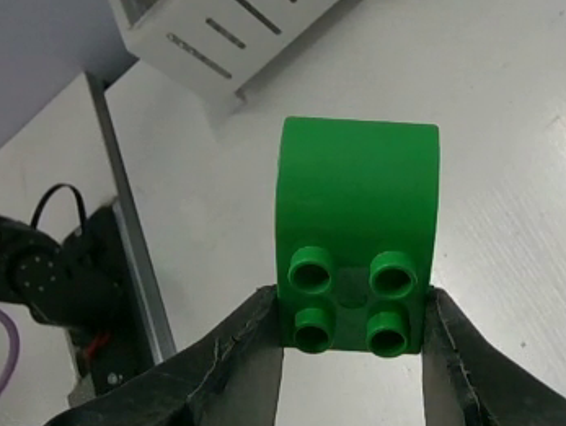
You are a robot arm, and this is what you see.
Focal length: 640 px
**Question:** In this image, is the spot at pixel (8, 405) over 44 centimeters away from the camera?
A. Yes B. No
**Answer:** A. Yes

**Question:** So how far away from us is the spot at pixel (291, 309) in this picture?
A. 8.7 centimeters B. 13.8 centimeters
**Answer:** B. 13.8 centimeters

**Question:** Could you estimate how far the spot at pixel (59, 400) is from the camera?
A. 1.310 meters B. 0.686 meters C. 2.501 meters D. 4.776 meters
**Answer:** B. 0.686 meters

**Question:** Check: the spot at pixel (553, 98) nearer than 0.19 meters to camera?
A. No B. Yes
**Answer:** A. No

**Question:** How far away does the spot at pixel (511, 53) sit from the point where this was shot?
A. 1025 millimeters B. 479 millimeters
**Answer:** B. 479 millimeters

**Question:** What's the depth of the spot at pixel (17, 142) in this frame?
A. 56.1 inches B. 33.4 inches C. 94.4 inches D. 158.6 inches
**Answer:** B. 33.4 inches

